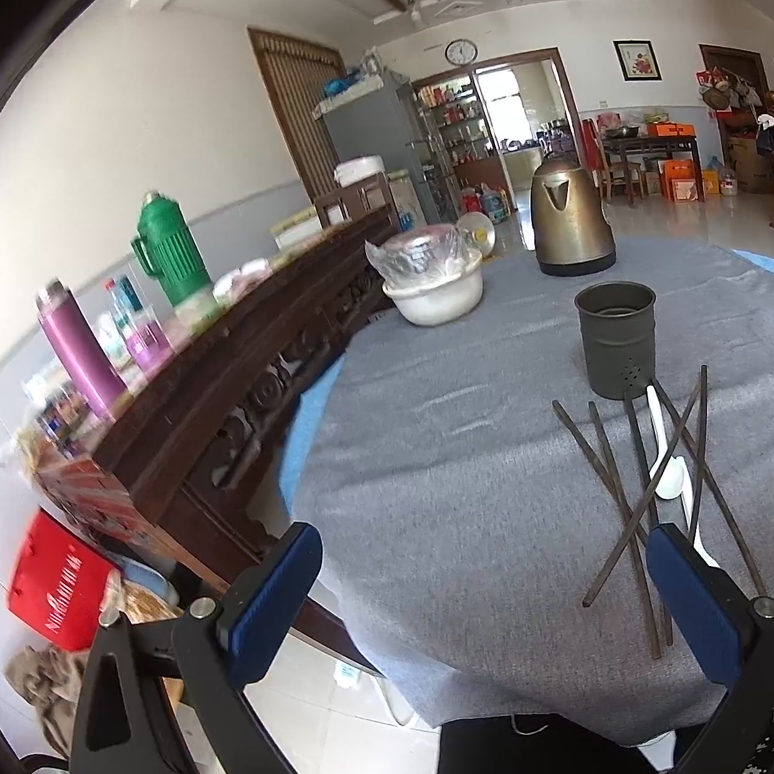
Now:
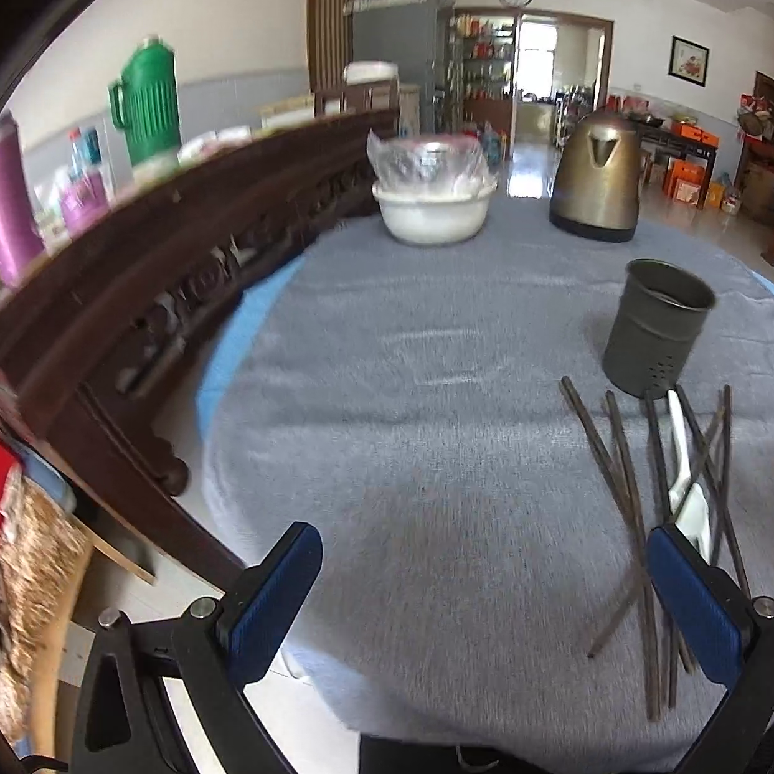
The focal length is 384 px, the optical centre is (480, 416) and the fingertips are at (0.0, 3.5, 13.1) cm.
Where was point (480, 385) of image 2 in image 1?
[491, 425]
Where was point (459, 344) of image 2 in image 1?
[474, 398]
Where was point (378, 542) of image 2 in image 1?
[425, 552]
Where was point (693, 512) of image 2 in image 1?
[672, 477]
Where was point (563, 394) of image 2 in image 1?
[556, 414]
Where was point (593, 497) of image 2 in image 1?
[587, 487]
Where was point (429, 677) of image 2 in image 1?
[466, 641]
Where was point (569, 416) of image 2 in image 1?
[561, 430]
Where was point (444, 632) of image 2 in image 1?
[475, 607]
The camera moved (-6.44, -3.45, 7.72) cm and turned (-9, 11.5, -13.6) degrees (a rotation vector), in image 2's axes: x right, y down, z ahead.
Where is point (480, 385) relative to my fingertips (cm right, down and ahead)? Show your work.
Match in image 1: (491, 425)
Lens distortion: small
With the camera's turn undone = (491, 425) rotated by (9, -11.5, 13.6) degrees = (418, 358)
Disparity in x = 418 - 480 = -62 px
Pixels from centre = 418 - 480 = -62 px
Depth = (focal length * move right - pixels from centre * move ahead) / disparity = (384 * (-6.44) - (-62) * 7.72) / (-62) = (-2472.96 - (-478.64)) / (-62) = -1994.32 / (-62) = 32.2 cm
Right of the camera = (x - centre x) * depth / focal length = (480 - 480) * 32.2 / 384 = 0.0 cm
Down from the camera = (y - centre y) * depth / focal length = (385 - 416) * 32.2 / 384 = -2.6 cm
Offset = (right, down, depth) - fingertips = (0.0, -2.6, 32.2) - (0.0, 3.5, 13.1) = (0.0, -6.1, 19.1) cm
Would closing now pinch that exact spot? no
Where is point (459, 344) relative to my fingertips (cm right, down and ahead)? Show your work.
Match in image 1: (474, 398)
Lens distortion: small
With the camera's turn undone = (474, 398) rotated by (9, -11.5, 13.6) degrees = (407, 325)
Disparity in x = 407 - 459 = -52 px
Pixels from centre = 407 - 480 = -73 px
Depth = (focal length * move right - pixels from centre * move ahead) / disparity = (384 * (-6.44) - (-73) * 7.72) / (-52) = (-2472.96 - (-563.56)) / (-52) = -1909.4 / (-52) = 36.7 cm
Right of the camera = (x - centre x) * depth / focal length = (459 - 480) * 36.7 / 384 = -2.0 cm
Down from the camera = (y - centre y) * depth / focal length = (344 - 416) * 36.7 / 384 = -6.9 cm
Offset = (right, down, depth) - fingertips = (-2.0, -6.9, 36.7) - (0.0, 3.5, 13.1) = (-2.0, -10.4, 23.6) cm
Would closing now pinch that exact spot? no
